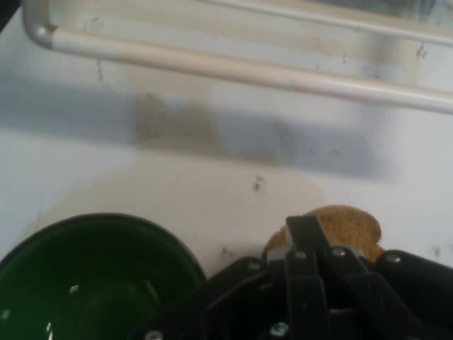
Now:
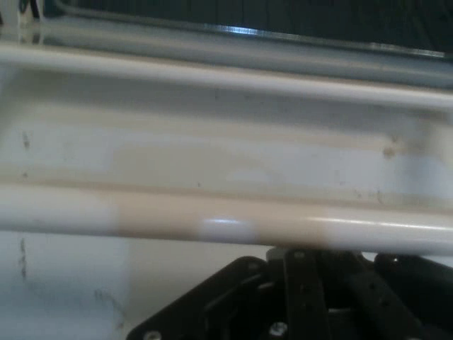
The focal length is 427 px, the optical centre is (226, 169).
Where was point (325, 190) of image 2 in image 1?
[307, 48]
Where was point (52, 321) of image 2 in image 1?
[121, 108]
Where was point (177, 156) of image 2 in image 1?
[201, 15]
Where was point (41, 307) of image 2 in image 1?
[113, 100]
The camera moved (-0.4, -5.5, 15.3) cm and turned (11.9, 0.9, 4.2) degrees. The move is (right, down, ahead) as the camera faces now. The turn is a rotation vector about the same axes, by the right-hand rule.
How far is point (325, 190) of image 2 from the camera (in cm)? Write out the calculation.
Same point in image 1: (307, 48)
Lens distortion: small
Without the rotation = (307, 48) rotated by (-11.9, -0.9, -4.2) degrees = (292, 135)
Parallax in y = 135 - 190 = -55 px
Pixels from centre = 135 - 169 = -34 px
Depth = (focal length * move down - pixels from centre * move ahead) / parallax = (427 * (-5.5) - (-34) * 15.3) / (-55) = (-2348.5 - (-520.2)) / (-55) = -1828.3 / (-55) = 33.2 cm
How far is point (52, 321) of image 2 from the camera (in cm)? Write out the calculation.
Same point in image 1: (121, 108)
Lens distortion: small
Without the rotation = (121, 108) rotated by (-11.9, -0.9, -4.2) degrees = (114, 205)
Parallax in y = 205 - 321 = -116 px
Pixels from centre = 205 - 169 = 36 px
Depth = (focal length * move down - pixels from centre * move ahead) / parallax = (427 * (-5.5) - 36 * 15.3) / (-116) = (-2348.5 - 550.8) / (-116) = -2899.3 / (-116) = 25.0 cm
